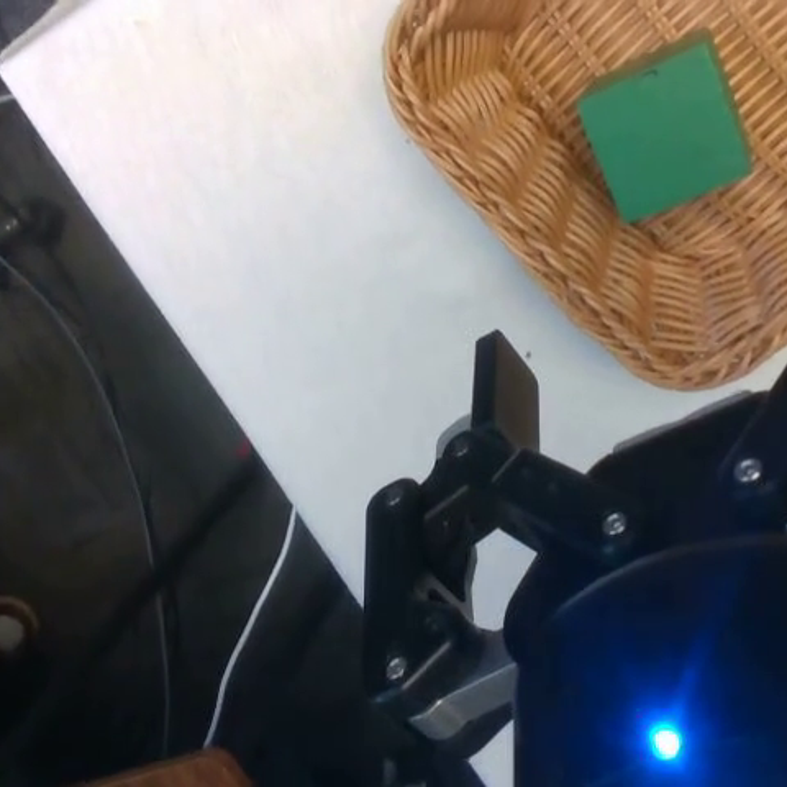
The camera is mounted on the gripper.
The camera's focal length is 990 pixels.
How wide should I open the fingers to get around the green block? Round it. 5 centimetres
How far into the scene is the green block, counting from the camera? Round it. 36 centimetres
